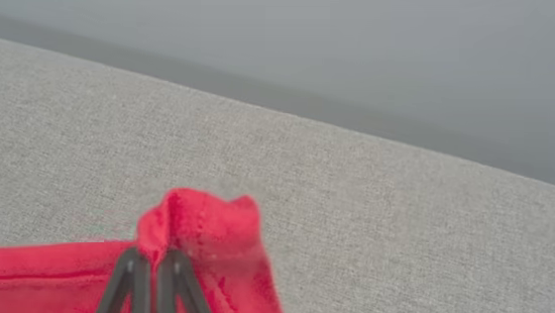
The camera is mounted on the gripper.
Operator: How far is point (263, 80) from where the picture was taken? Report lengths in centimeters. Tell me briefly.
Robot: Looking through the camera, point (263, 80) is about 63.9 cm away.
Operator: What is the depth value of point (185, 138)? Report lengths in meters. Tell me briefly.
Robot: The distance between the lens and point (185, 138) is 0.368 m.
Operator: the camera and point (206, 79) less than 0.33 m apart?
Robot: no
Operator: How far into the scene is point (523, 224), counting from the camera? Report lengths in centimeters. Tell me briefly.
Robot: Point (523, 224) appears at a camera distance of 37.7 cm.
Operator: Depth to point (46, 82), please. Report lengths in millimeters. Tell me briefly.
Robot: Along the camera's viewing axis, point (46, 82) is 383 mm out.
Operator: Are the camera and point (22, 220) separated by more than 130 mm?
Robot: yes
